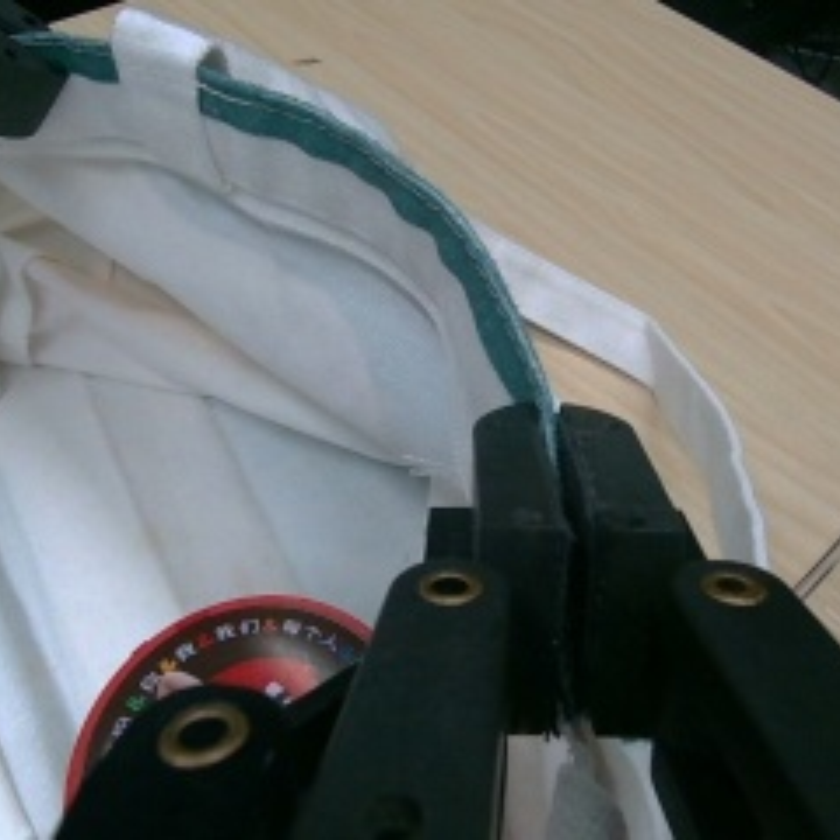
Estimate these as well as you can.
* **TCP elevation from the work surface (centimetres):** 13.2
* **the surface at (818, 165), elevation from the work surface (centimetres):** 0.0
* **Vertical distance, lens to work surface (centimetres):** 22.6
